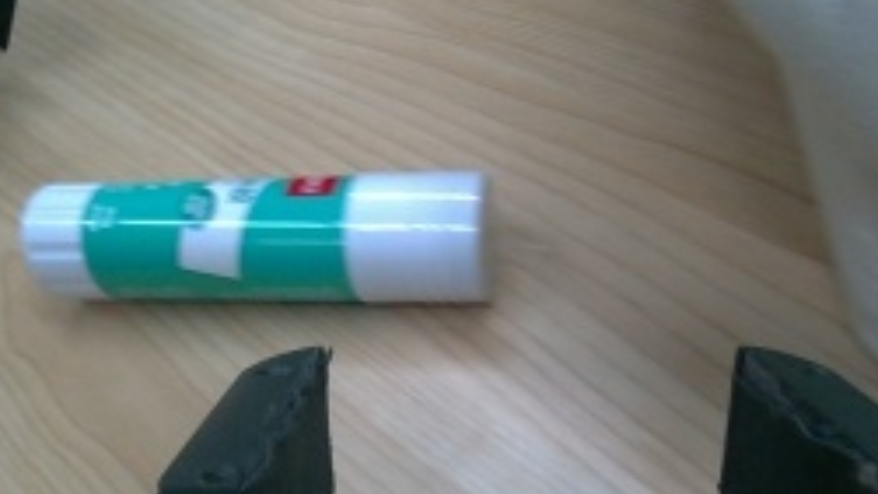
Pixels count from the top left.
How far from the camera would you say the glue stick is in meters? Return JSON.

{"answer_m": 0.143}

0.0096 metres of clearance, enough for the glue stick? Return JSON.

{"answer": false}

